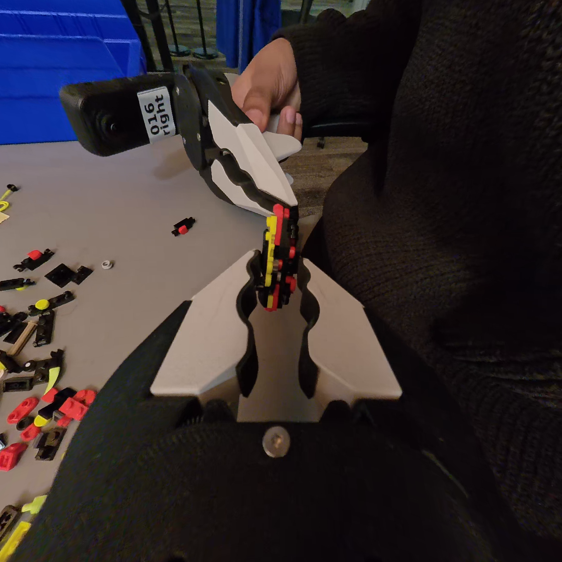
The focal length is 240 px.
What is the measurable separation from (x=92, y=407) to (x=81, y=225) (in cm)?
24.8

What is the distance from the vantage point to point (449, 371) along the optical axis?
0.14 metres

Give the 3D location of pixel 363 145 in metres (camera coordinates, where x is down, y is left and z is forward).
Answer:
(-0.975, -0.597, 1.702)

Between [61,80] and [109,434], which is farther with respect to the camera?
[61,80]

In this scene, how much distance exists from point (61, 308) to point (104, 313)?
0.03 meters

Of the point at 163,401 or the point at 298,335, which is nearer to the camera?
the point at 163,401

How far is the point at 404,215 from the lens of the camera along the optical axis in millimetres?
179

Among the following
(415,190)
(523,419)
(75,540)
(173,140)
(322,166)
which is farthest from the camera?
(322,166)

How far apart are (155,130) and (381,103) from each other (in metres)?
0.24

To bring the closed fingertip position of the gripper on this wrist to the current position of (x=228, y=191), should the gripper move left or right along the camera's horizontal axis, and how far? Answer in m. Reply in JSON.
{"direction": "left", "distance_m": 0.045}

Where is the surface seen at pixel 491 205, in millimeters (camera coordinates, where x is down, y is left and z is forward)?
(-42, -115, 129)

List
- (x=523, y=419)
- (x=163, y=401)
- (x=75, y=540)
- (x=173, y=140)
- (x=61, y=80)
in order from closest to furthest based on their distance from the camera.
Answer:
(x=75, y=540) → (x=163, y=401) → (x=523, y=419) → (x=61, y=80) → (x=173, y=140)

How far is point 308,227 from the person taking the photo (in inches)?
10.71

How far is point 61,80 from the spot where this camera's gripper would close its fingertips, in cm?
32.8

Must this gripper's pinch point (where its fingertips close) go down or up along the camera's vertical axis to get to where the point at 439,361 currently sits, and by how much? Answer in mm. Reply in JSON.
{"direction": "down", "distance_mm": 63}

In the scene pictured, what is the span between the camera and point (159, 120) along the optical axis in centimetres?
21.2

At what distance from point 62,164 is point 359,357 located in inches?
15.43

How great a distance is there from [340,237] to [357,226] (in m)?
0.02

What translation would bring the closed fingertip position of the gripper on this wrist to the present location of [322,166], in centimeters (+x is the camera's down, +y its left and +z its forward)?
(-73.4, -26.8, 138.3)

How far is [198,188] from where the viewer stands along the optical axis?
280mm

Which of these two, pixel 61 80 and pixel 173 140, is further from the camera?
pixel 173 140

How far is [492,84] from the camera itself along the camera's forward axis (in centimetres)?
12.2

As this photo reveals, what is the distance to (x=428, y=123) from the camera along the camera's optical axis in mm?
162

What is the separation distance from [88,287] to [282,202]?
0.18m

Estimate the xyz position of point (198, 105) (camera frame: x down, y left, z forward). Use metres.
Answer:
(-0.135, 0.064, 0.181)

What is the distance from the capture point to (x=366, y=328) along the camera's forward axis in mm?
84

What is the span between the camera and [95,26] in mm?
353
